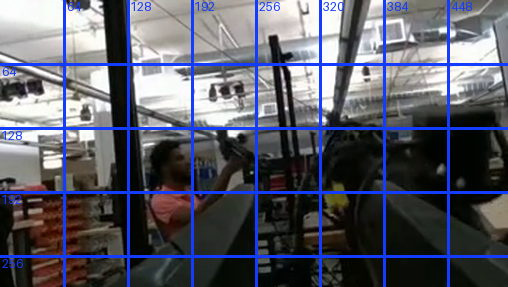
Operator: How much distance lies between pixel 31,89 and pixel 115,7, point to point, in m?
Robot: 5.25 metres.
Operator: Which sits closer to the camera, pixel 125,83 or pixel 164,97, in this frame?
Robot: Pixel 125,83.
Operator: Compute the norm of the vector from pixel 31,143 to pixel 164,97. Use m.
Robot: 1.69 metres.
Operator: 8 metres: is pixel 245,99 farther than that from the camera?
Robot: Nope.
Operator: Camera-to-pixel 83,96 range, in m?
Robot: 5.59 metres.
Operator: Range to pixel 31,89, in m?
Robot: 5.46 metres.
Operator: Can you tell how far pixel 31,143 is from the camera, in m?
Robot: 5.57 metres.
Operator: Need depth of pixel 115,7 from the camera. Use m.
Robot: 0.80 metres.
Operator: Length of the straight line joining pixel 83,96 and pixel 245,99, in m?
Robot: 1.98 metres.
